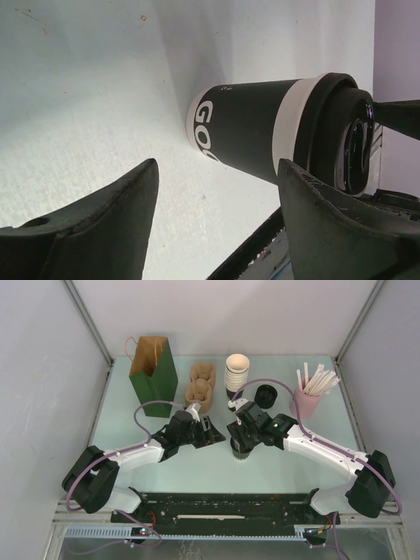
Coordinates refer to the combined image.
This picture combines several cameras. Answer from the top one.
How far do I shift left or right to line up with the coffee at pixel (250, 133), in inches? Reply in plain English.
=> Centering the tool tip on the coffee at pixel (250, 133) calls for a sideways translation of 0.8 in right.
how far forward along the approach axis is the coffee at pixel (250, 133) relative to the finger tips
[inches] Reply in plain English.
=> Along where the gripper points, the separation between its tips and the coffee at pixel (250, 133) is 1.5 in.
